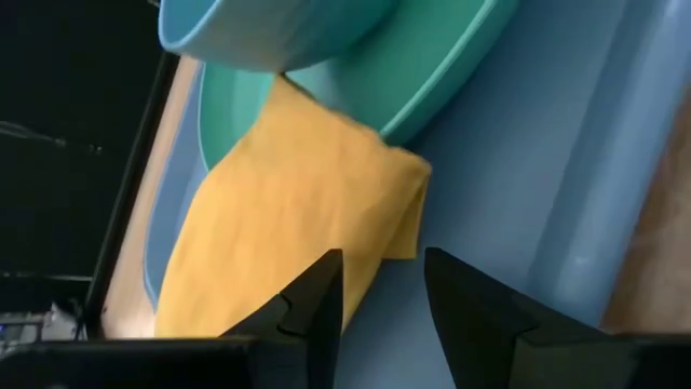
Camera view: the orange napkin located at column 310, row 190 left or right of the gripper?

left

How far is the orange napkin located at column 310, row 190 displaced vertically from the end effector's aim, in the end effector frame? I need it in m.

up: 0.015 m

